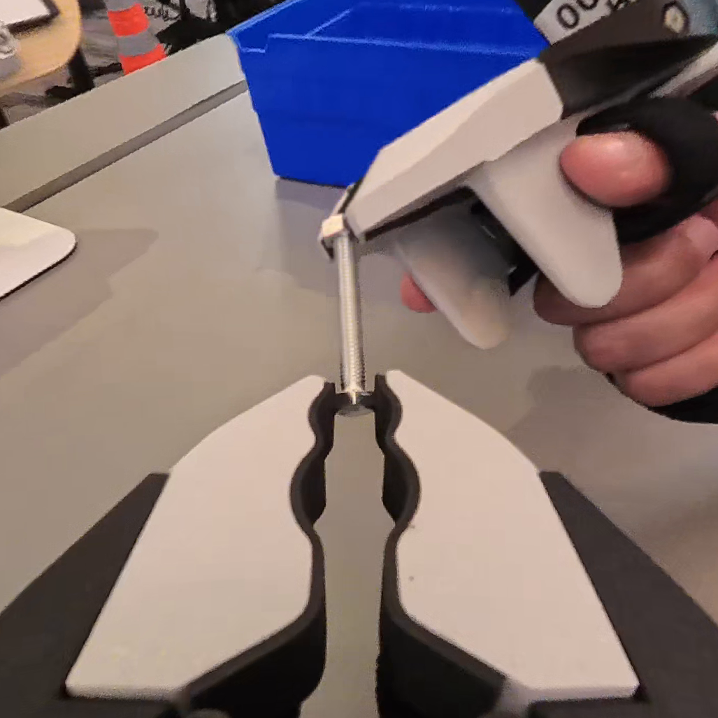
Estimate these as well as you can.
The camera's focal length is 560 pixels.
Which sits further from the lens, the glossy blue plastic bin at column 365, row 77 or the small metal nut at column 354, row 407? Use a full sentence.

Seen from the camera, of the small metal nut at column 354, row 407 and the glossy blue plastic bin at column 365, row 77 the further one is the glossy blue plastic bin.

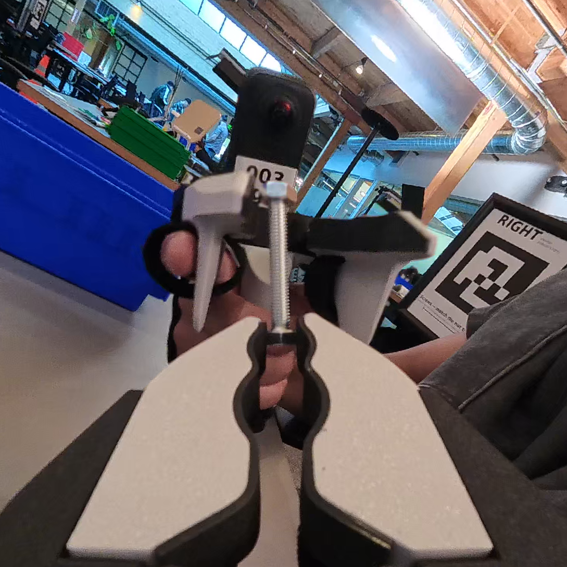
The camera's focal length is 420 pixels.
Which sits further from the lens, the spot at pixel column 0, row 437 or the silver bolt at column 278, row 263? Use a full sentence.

Seen from the camera, of the silver bolt at column 278, row 263 and the spot at pixel column 0, row 437 the further one is the spot at pixel column 0, row 437.

